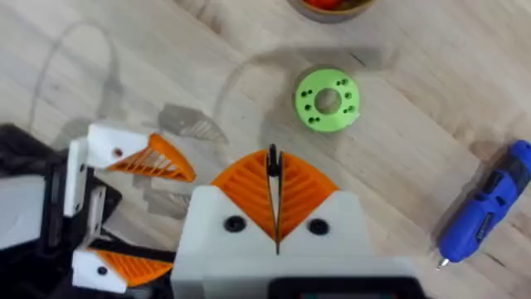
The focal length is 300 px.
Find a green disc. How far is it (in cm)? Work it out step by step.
Pixel: (327, 78)
Edge pixels: (294, 100), (358, 100)
Apparent size = 358 - 294 = 64 px
Physical size ≈ 8.8 cm
Distance from the camera = focal length · physical size / apparent size = 300 · 8.8 / 64 = 41.2 cm
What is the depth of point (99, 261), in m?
0.30
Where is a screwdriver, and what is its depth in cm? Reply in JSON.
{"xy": [484, 211], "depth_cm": 44.2}
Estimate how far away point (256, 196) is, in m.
0.16
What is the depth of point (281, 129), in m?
0.45
